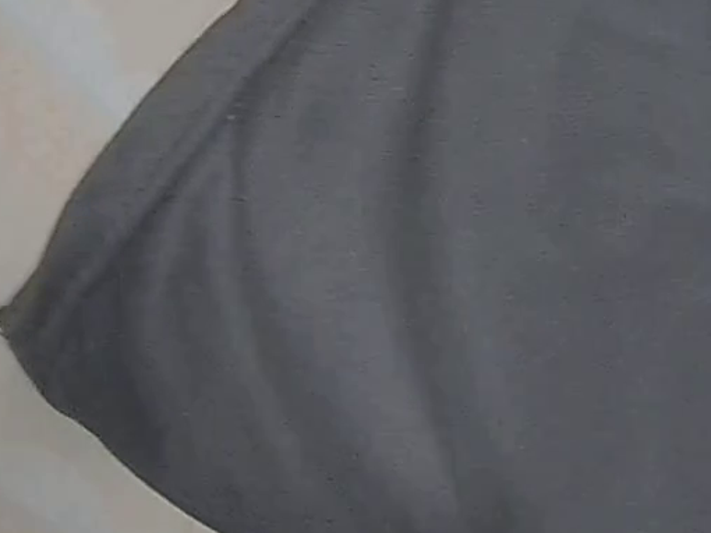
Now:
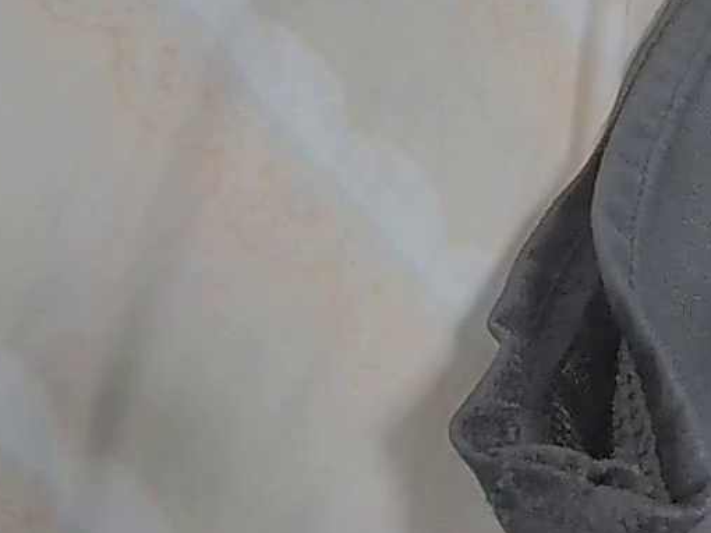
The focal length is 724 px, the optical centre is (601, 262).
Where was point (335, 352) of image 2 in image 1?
[10, 160]
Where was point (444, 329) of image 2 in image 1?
[112, 141]
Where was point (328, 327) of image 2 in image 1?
[4, 138]
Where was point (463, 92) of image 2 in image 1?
out of view
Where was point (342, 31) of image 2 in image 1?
out of view
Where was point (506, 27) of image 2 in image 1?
out of view
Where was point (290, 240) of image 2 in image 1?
out of view
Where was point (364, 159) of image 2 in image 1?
out of view
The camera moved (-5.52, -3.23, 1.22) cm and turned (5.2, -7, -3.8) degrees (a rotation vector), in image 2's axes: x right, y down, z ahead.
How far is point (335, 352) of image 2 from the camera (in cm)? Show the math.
Match in image 1: (10, 160)
Lens distortion: too large to triangulate
Depth by eye ≈ 12.4 cm
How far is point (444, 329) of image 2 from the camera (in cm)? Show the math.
Match in image 1: (112, 141)
Lens distortion: too large to triangulate
Depth by eye ≈ 13.8 cm
